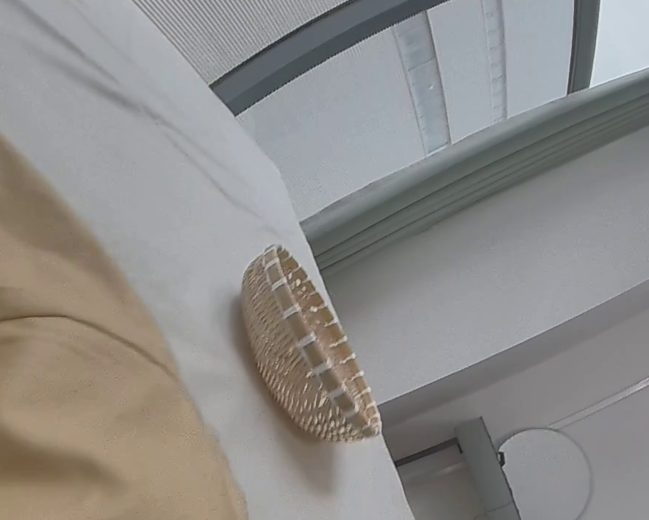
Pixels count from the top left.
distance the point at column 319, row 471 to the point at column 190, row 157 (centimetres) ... 50.4
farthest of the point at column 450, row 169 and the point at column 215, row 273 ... point at column 450, row 169
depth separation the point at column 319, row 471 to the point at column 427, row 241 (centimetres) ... 159.1
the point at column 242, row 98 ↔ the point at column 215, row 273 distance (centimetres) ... 101.7
